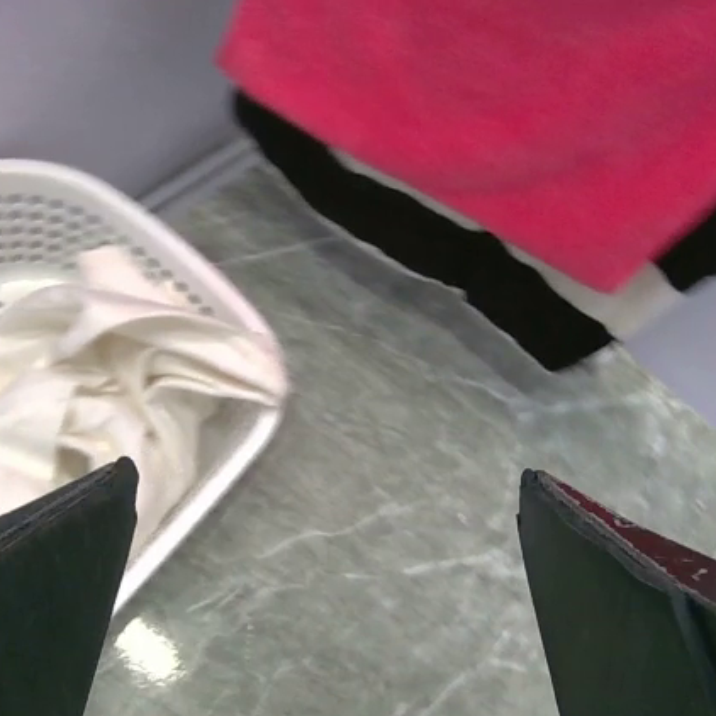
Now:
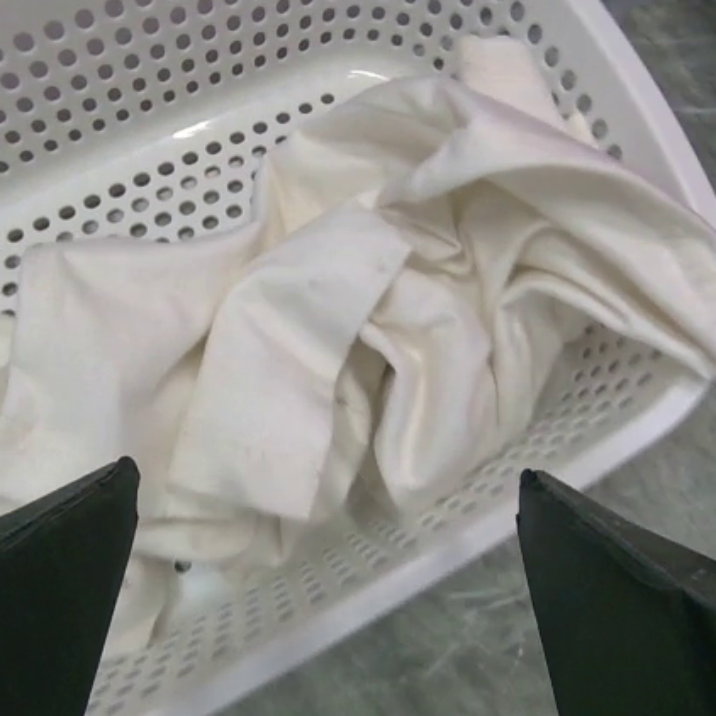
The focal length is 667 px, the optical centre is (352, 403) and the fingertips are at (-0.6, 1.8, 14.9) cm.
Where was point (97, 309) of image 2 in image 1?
out of view
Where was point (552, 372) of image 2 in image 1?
[201, 435]
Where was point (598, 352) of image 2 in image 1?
[227, 414]
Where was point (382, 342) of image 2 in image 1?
[77, 444]
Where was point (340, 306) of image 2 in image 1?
[42, 430]
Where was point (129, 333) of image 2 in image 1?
out of view
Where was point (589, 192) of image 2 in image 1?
[168, 326]
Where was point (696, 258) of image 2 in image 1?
[238, 344]
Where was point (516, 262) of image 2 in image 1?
[146, 374]
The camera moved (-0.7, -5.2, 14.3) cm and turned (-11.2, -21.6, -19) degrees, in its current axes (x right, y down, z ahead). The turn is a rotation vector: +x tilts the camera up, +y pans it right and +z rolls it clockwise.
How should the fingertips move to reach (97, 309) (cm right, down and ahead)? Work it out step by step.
Same point in image 1: out of view, so can't triangulate
Estimated depth ≈ 19.4 cm
Right of the camera = (x - centre x) * depth / focal length = (97 - 352) * 19.4 / 667 = -7.4 cm
Down from the camera = (y - centre y) * depth / focal length = (309 - 403) * 19.4 / 667 = -2.7 cm
Offset = (right, down, depth) - fingertips = (-7.4, -2.7, 19.4) - (-0.6, 1.8, 14.9) = (-6.8, -4.5, 4.5) cm
Would closing now pinch that exact spot? no
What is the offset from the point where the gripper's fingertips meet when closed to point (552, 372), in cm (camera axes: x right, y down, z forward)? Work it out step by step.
Same point in image 1: (201, 435)
Lens distortion: small
Corrected for the turn = (201, 435) rotated by (11.2, 21.6, 19) degrees = (471, 296)
Shift in x = 471 - 552 = -81 px
Pixels from centre = 471 - 352 = 119 px
Depth = (focal length * move right - pixels from centre * move ahead) / shift = (667 * (-0.7) - 119 * 14.3) / (-81) = (-466.9 - 1701.7) / (-81) = -2168.6 / (-81) = 26.8 cm
Right of the camera = (x - centre x) * depth / focal length = (552 - 352) * 26.8 / 667 = 8.0 cm
Down from the camera = (y - centre y) * depth / focal length = (372 - 403) * 26.8 / 667 = -1.2 cm
Offset = (right, down, depth) - fingertips = (8.0, -1.2, 26.8) - (-0.6, 1.8, 14.9) = (8.6, -3.0, 11.9) cm
Would closing now pinch that exact spot? no
